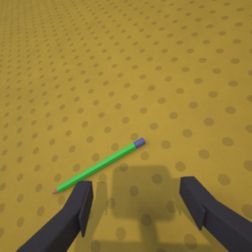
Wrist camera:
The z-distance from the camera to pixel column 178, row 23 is 23.7 centimeters.
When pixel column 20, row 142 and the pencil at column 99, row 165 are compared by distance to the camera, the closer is the pencil at column 99, row 165.
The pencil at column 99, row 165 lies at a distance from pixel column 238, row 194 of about 13.0 centimeters.
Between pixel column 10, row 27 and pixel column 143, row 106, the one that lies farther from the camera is pixel column 10, row 27.
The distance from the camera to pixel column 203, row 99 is 16.3 centimeters.
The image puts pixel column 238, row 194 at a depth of 11.7 centimeters.
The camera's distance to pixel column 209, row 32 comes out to 20.9 centimeters.
